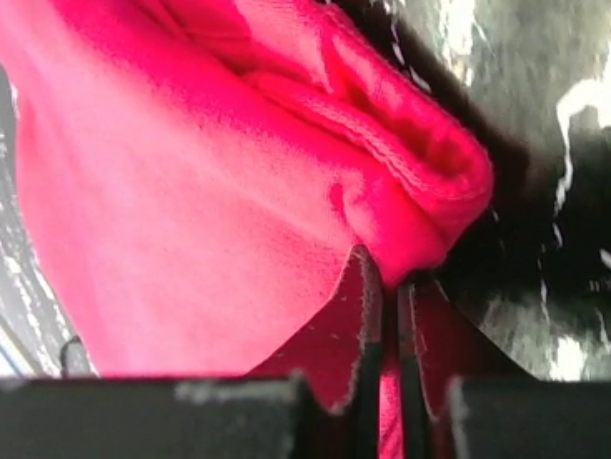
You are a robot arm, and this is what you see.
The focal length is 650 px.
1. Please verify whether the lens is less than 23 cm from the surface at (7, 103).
Nope
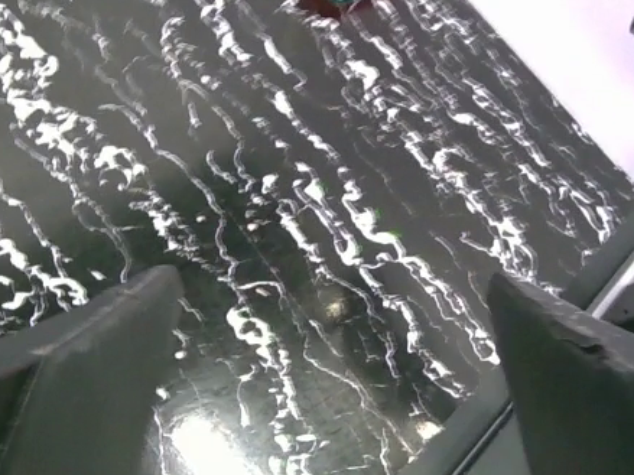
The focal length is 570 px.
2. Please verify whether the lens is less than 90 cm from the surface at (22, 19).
Yep
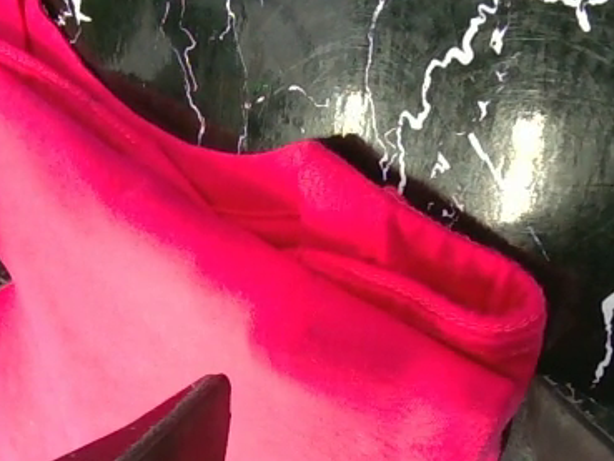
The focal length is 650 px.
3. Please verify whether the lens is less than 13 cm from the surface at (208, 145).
Nope
